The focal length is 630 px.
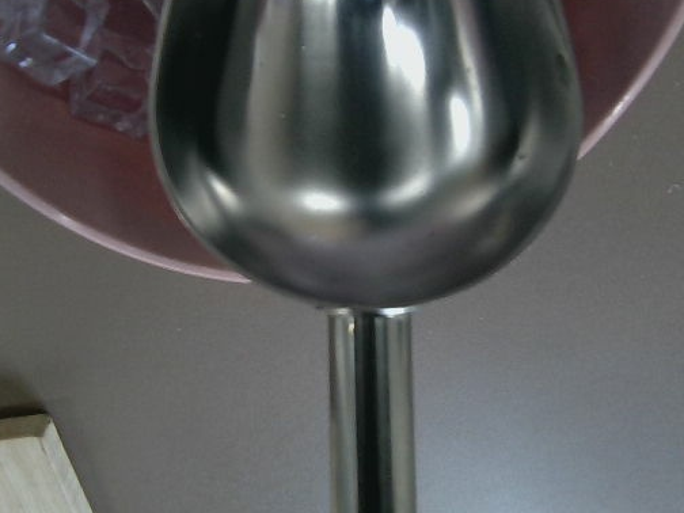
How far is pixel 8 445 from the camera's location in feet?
0.962

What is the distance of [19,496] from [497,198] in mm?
293

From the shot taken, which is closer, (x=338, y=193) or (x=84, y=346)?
(x=338, y=193)

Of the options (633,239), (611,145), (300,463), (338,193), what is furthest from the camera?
(300,463)

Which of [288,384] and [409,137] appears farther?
[288,384]

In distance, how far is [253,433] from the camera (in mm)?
328

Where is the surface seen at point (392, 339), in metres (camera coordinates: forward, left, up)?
(0.116, -0.009, -0.015)

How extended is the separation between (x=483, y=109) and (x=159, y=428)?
252mm

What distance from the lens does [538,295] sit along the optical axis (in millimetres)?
305

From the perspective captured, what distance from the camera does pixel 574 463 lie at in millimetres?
366

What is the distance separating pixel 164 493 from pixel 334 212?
27.4 centimetres

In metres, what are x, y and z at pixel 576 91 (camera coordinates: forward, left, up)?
(0.147, -0.054, 0.038)

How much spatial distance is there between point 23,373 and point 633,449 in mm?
329

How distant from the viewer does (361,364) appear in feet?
0.374

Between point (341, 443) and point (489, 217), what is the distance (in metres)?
0.055

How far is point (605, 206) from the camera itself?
0.286m

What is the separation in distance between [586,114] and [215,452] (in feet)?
0.815

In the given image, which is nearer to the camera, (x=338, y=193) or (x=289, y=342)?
(x=338, y=193)

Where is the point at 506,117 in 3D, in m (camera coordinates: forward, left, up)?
(0.134, -0.035, 0.030)

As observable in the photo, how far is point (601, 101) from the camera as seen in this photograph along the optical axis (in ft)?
0.583

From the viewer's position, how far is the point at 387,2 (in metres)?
0.130

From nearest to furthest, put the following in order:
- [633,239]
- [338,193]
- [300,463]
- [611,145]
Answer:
[338,193] < [611,145] < [633,239] < [300,463]

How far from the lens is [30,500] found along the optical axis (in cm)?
31.2
